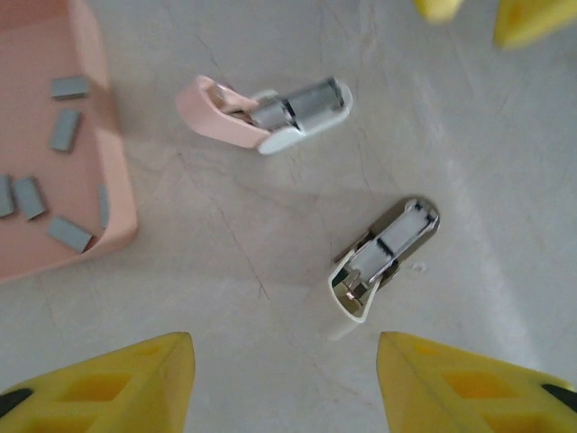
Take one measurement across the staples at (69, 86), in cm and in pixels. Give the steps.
True size ≈ 1.5 cm
Edges: (69, 76), (71, 98)
Size in pixels = √((71 - 69)² + (98 - 76)²) = 22 px
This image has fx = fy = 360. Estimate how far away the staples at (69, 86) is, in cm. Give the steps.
Distance = focal length · true size / size in pixels = 360 · 1.5 / 22 = 24.5 cm
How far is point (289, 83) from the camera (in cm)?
22.5
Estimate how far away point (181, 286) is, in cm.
21.1
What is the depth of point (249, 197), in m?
0.216
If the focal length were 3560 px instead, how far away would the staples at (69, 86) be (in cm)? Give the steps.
Distance = focal length · true size / size in pixels = 3560 · 1.5 / 22 = 242.7 cm
